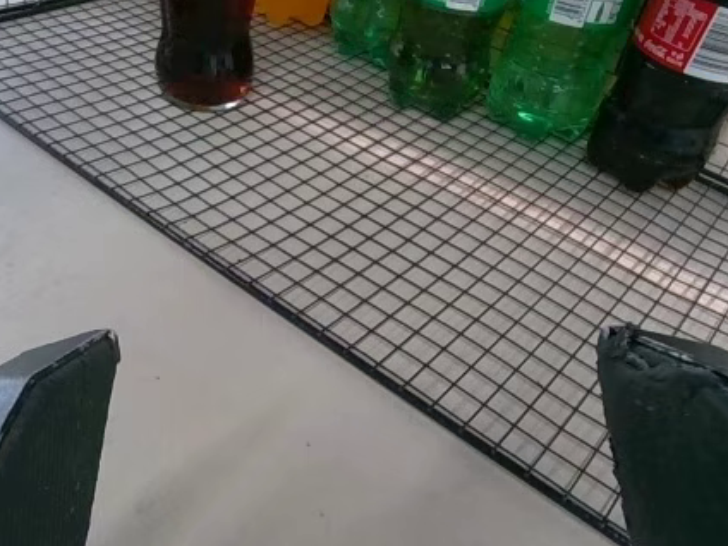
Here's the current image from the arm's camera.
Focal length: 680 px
Q: Work out how much farther the spot at pixel column 637, row 163 lies from the camera than the spot at pixel column 598, row 529 does.
A: 15.3 cm
Q: Distance from the plastic cola bottle at column 691, row 48 to the spot at pixel column 162, row 545?
A: 30.2 cm
Q: how far away is the spot at pixel column 162, row 545 from the camera in this shot
A: 17.8 cm
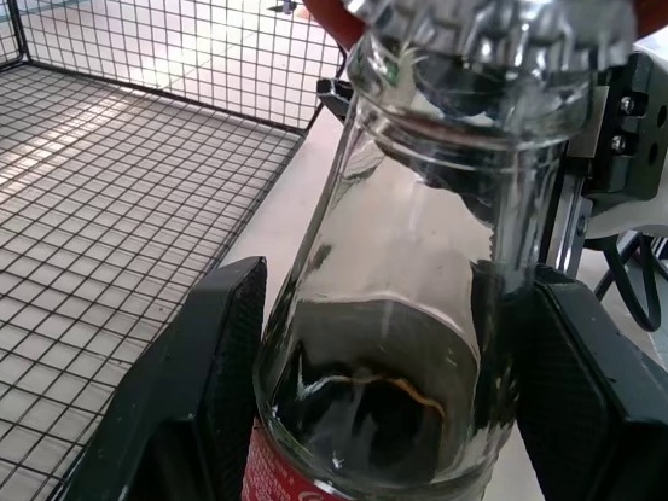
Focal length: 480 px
Q: Work out how much farther the spot at pixel column 236, row 150 lies from the camera than the spot at pixel column 456, row 126 does.
A: 29.1 cm
Q: Distance from the spot at pixel column 604, row 342 to the spot at pixel column 236, row 150?
A: 32.1 cm
Q: how far away is the spot at pixel column 94, row 146 from the camera in this shot
A: 32.9 cm
